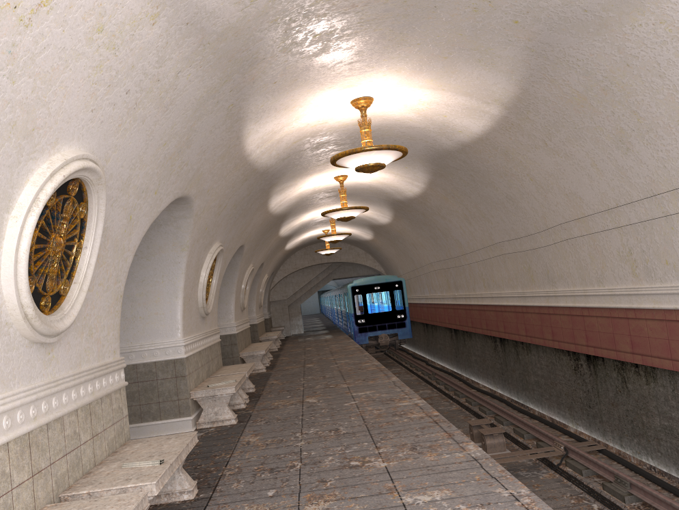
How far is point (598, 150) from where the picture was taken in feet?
21.9

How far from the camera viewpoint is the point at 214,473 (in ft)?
19.1

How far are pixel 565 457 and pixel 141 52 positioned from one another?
7.42 metres

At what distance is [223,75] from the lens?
5.20 m

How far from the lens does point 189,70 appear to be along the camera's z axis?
4635 millimetres

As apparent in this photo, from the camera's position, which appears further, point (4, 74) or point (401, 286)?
point (401, 286)

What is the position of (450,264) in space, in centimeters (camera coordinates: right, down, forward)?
(284, 25, 1547)

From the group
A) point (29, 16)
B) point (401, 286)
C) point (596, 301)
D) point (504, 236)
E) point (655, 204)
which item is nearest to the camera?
point (29, 16)

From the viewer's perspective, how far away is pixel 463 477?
4.78 m

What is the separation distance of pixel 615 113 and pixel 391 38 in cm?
233

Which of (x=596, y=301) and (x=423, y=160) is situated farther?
(x=423, y=160)

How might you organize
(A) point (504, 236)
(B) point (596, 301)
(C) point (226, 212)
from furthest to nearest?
1. (A) point (504, 236)
2. (C) point (226, 212)
3. (B) point (596, 301)

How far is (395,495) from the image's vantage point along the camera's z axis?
4.57 m

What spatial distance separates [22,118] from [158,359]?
5462 millimetres

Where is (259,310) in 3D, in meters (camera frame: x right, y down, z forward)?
(-2.84, 1.97, 21.46)

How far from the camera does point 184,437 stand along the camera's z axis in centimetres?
517

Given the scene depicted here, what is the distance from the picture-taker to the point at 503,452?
922 centimetres

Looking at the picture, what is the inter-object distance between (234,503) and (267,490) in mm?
331

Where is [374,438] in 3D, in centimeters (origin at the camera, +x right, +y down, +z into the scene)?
(37, 194, 641)

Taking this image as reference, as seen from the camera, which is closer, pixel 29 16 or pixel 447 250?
pixel 29 16

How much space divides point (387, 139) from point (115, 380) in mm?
6126

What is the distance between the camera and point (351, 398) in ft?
29.8

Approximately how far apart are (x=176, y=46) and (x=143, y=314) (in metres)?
4.77
